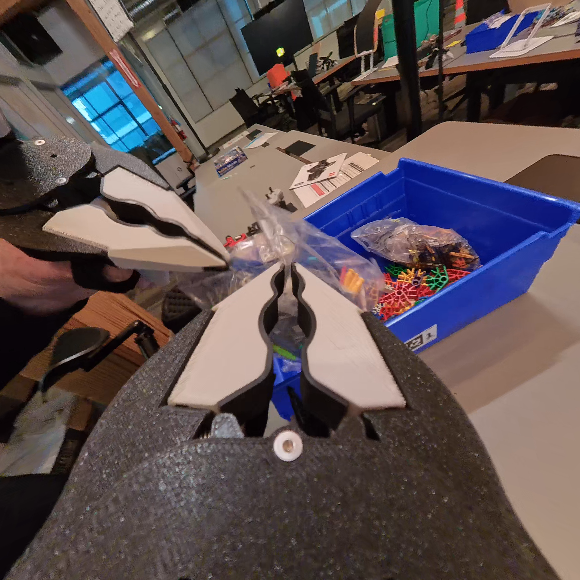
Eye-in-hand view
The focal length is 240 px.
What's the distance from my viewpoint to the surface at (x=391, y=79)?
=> about 203 cm
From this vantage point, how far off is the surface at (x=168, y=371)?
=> about 7 cm
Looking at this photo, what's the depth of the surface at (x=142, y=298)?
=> about 290 cm
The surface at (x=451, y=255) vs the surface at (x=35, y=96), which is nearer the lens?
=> the surface at (x=451, y=255)
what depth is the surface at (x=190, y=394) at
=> about 7 cm
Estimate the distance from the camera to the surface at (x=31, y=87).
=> about 341 cm
